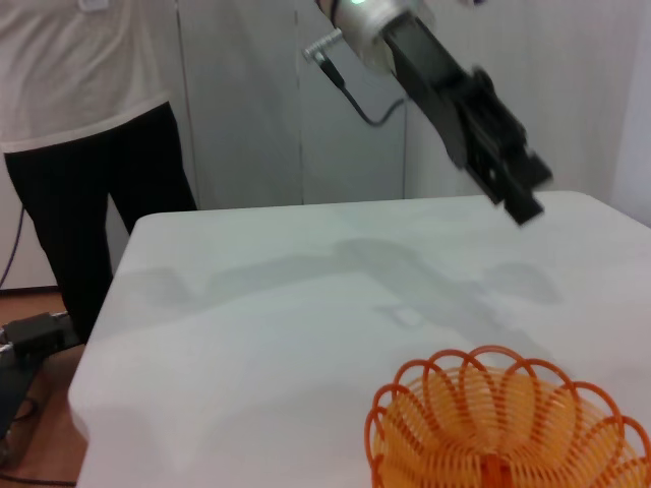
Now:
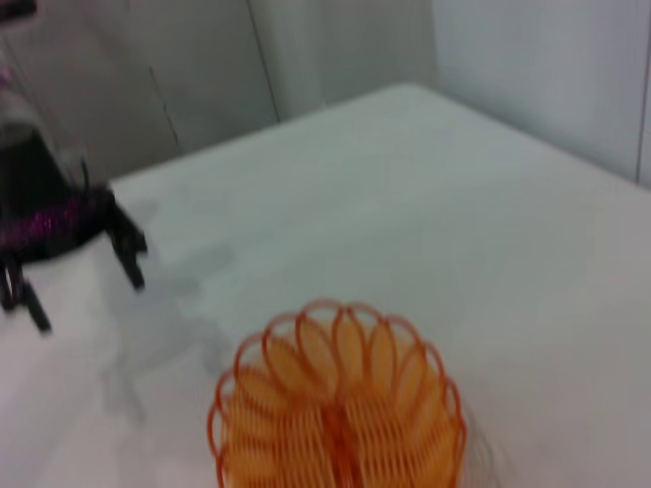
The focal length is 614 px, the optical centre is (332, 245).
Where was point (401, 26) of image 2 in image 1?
[577, 136]
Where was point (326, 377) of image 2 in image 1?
[484, 429]
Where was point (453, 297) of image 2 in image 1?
[627, 396]
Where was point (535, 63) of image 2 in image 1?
out of view
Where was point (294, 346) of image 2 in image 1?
[455, 385]
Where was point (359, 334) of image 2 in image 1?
[535, 393]
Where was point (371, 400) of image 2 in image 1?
[539, 468]
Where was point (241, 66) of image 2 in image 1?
[385, 151]
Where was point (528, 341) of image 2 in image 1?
out of view
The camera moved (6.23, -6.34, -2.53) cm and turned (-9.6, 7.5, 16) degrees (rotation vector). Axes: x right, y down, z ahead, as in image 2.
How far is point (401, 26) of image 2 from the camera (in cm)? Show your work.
Match in image 1: (577, 136)
Lens distortion: small
Corrected for the turn = (577, 136) rotated by (9.6, -7.5, -16) degrees = (445, -21)
Parallax in y = -21 - 26 = -47 px
Pixels from centre = -21 - 245 = -266 px
Depth = (focal length · move down - pixels from centre · move ahead) / parallax = (614 · (-6.34) - (-266) · (-2.53)) / (-47) = (-3892.76 - 672.98) / (-47) = -4565.74 / (-47) = 97.1 cm
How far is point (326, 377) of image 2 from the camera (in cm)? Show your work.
Match in image 1: (484, 429)
Lens distortion: small
Corrected for the turn = (484, 429) rotated by (9.6, -7.5, -16) degrees = (427, 284)
Parallax in x = 427 - 326 = 101 px
Pixels from centre = 427 - 332 = 95 px
Depth = (focal length · move right - pixels from centre · move ahead) / parallax = (614 · 6.23 - 95 · (-2.53)) / 101 = (3825.22 - (-240.35)) / 101 = 4065.57 / 101 = 40.3 cm
